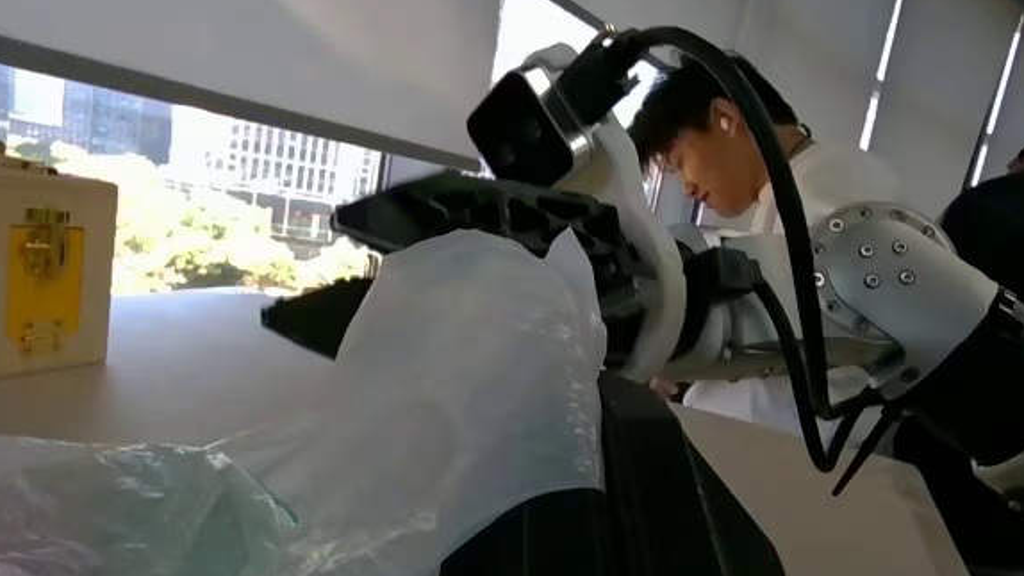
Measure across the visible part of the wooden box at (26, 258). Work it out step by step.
Real size ≈ 13.8 cm
Edges: (26, 163), (26, 371)
Size in the image = 371 - 163 = 208 px
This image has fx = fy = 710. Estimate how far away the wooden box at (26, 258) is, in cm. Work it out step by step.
Depth = focal length · real size / size in the image = 710 · 13.8 / 208 = 47.1 cm
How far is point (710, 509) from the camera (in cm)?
6.6
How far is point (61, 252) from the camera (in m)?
0.476
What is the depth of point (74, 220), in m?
0.480
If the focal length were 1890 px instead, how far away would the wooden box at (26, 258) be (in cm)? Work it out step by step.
Depth = focal length · real size / size in the image = 1890 · 13.8 / 208 = 125.4 cm
